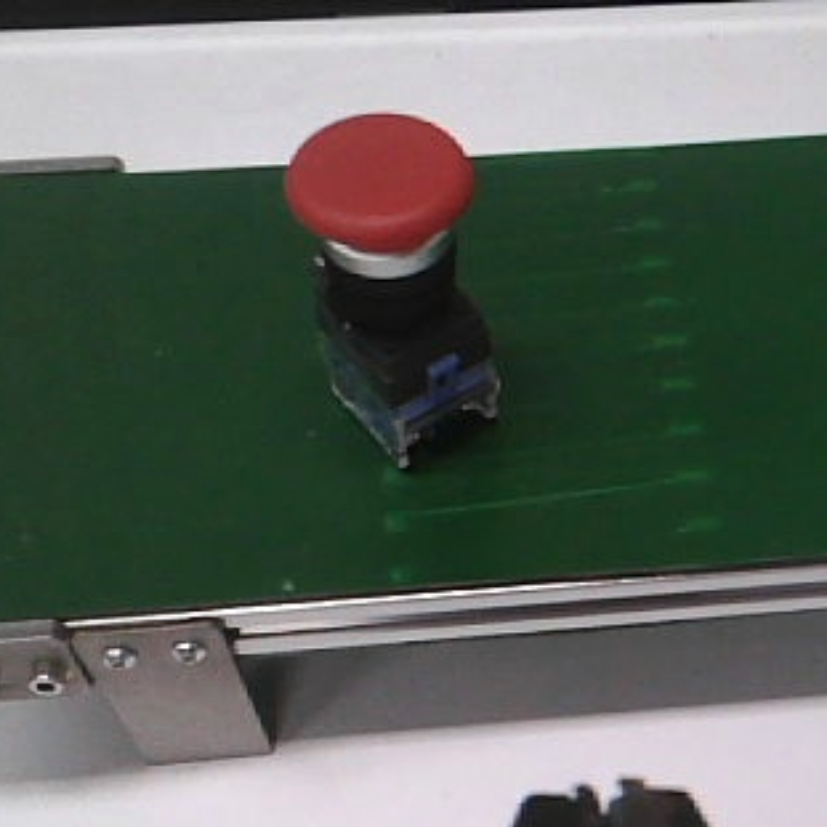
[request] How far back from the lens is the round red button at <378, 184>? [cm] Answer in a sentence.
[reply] The round red button at <378, 184> sits 26.8 centimeters from the camera.
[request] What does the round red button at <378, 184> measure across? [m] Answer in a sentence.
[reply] From the image, the width of the round red button at <378, 184> is estimated at 0.038 meters.
